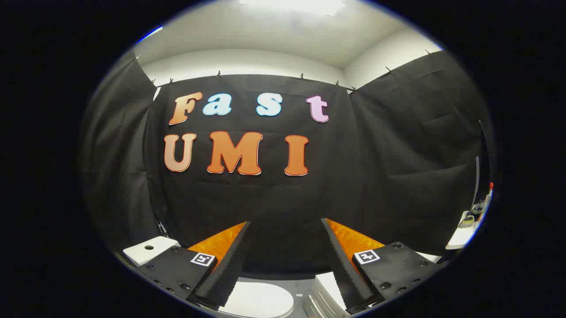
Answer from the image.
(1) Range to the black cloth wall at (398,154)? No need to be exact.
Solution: Approx. 35 in
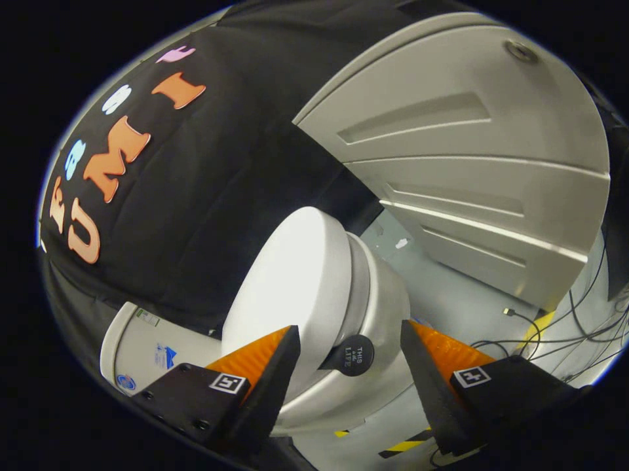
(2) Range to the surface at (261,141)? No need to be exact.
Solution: Approx. 28 in
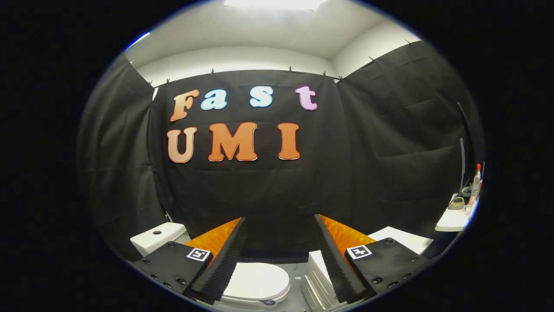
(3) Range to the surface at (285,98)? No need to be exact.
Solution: Approx. 47 in
